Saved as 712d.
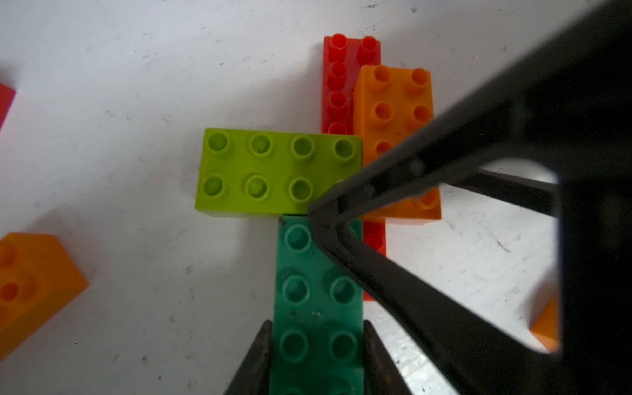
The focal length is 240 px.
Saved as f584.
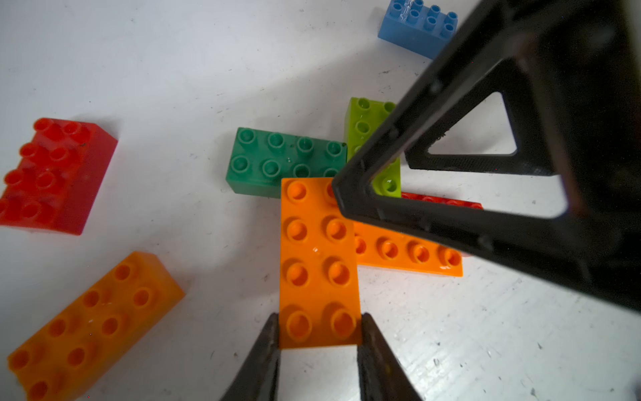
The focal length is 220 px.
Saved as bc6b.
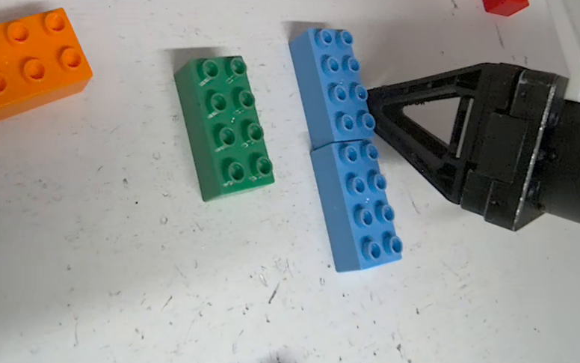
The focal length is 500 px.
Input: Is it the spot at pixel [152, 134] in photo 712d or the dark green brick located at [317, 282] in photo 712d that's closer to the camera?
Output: dark green brick located at [317, 282] in photo 712d
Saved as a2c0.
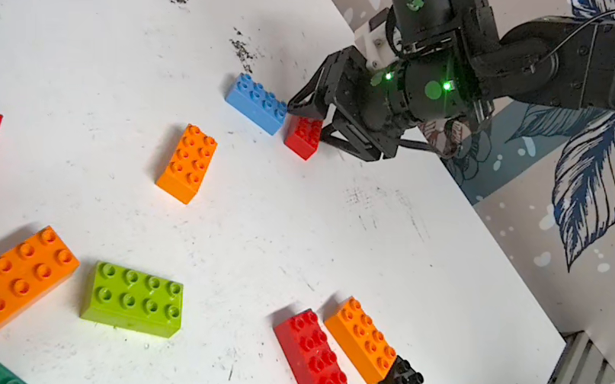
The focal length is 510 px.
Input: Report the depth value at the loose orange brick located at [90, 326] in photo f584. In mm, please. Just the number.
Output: 107
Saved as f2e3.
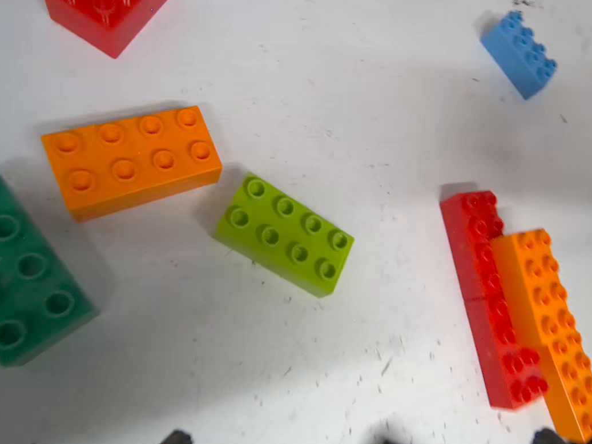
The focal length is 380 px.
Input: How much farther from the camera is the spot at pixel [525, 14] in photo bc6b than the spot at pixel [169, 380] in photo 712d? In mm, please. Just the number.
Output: 372
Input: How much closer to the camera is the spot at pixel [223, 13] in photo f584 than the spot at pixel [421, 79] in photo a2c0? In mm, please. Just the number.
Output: 242
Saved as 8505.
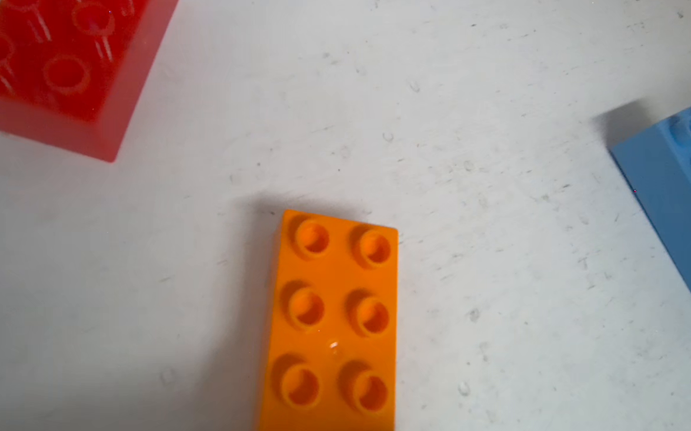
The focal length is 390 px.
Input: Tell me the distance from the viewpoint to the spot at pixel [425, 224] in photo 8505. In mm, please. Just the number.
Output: 133
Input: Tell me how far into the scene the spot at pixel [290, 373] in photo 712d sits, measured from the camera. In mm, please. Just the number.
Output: 76
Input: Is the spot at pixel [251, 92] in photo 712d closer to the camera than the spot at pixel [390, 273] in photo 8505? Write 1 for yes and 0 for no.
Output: 0
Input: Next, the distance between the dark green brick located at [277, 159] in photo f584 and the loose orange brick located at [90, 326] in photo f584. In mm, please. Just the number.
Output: 118
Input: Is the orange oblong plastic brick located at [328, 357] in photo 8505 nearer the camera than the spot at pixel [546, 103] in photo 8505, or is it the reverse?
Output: orange oblong plastic brick located at [328, 357] in photo 8505
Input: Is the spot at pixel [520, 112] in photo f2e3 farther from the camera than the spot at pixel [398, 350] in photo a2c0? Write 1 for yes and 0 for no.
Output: 0
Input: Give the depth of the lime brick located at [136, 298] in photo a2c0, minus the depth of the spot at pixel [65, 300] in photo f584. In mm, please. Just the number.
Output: 210
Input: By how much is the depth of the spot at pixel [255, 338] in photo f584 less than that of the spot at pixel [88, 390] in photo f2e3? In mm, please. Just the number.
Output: 42
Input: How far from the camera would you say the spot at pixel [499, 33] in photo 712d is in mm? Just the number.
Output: 160
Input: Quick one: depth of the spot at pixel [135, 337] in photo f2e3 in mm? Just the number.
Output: 181
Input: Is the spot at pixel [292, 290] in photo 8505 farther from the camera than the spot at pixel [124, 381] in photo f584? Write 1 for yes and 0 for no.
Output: 0
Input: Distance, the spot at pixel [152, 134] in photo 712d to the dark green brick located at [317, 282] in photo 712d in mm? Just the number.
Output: 121
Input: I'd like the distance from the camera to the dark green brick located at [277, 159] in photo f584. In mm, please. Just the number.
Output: 129
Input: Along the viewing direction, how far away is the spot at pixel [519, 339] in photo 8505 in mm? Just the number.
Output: 130
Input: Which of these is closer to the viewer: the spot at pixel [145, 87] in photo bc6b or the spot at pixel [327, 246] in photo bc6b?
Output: spot at pixel [145, 87] in photo bc6b
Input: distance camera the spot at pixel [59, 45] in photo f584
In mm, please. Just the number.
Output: 180
